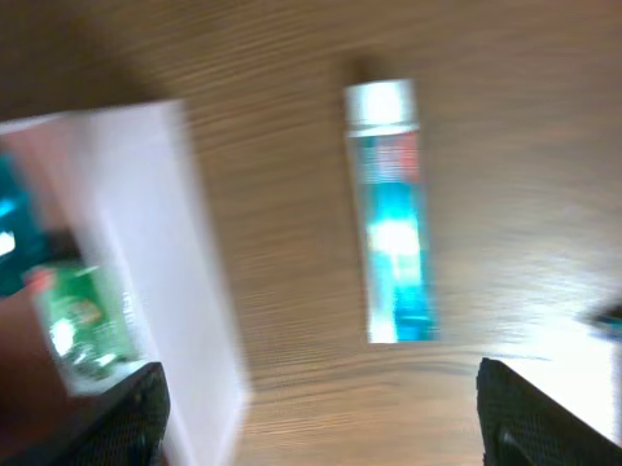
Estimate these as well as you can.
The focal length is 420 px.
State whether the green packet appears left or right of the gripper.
left
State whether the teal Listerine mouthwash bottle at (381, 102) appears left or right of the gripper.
right
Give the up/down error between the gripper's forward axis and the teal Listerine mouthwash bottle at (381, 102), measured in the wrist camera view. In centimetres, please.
4.6 centimeters up
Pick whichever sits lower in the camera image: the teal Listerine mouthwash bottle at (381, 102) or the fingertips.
the fingertips
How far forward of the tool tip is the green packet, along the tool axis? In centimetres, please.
roughly 12.4 centimeters
